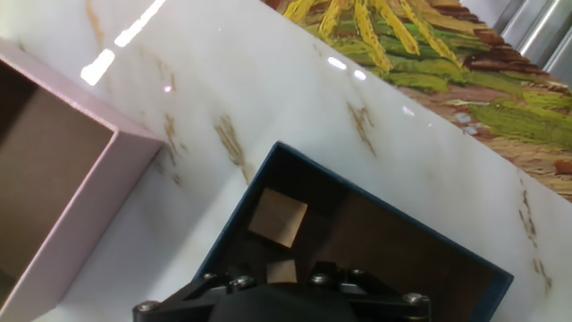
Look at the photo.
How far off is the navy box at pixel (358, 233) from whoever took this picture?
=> About 28.7 cm from the camera.
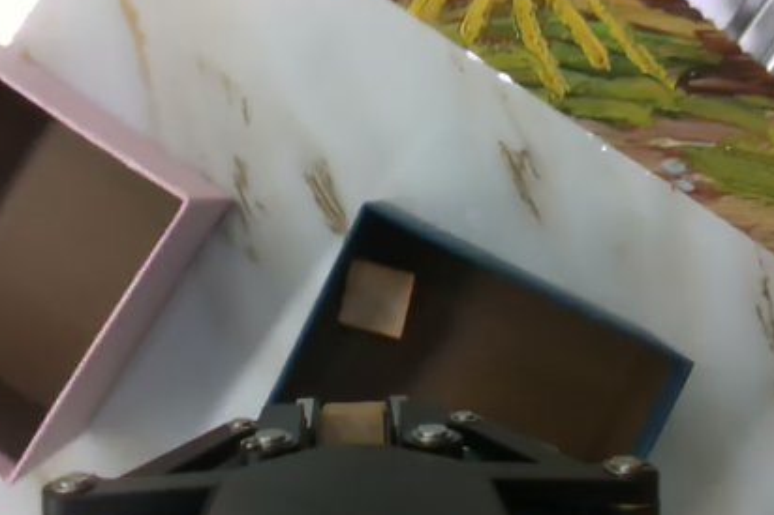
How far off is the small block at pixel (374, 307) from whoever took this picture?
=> About 38.7 cm from the camera.
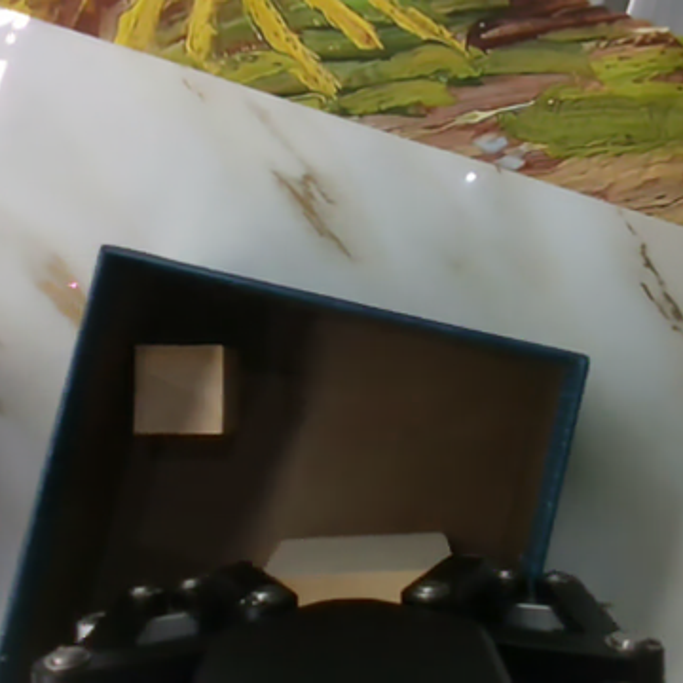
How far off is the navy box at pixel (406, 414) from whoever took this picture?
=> About 31.3 cm from the camera.
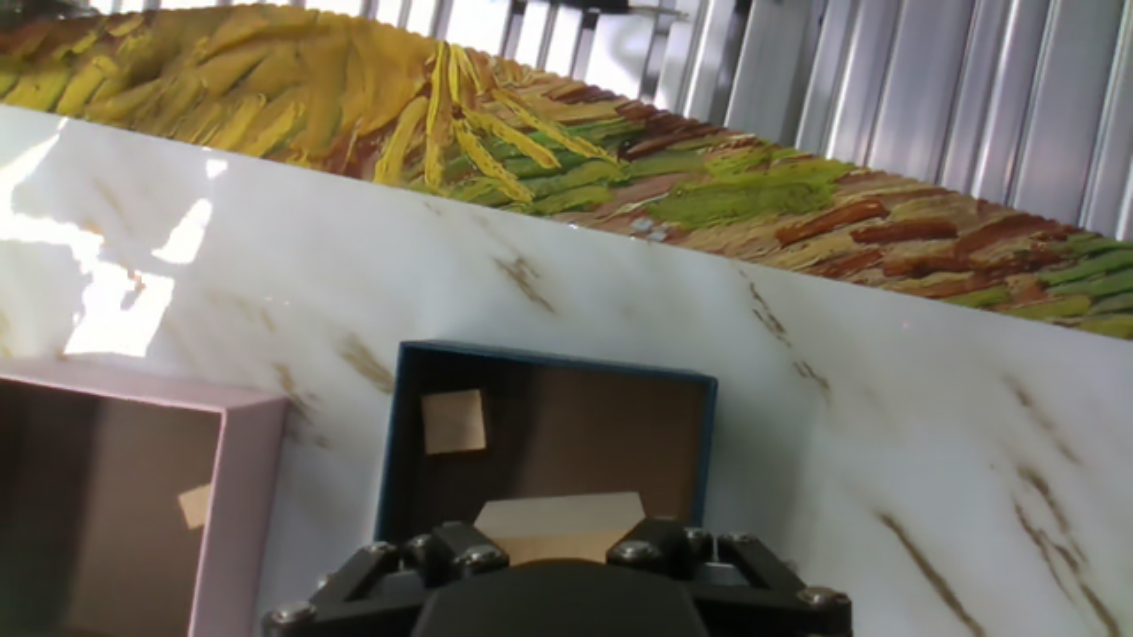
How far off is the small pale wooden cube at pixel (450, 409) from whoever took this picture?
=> About 40.2 cm from the camera.
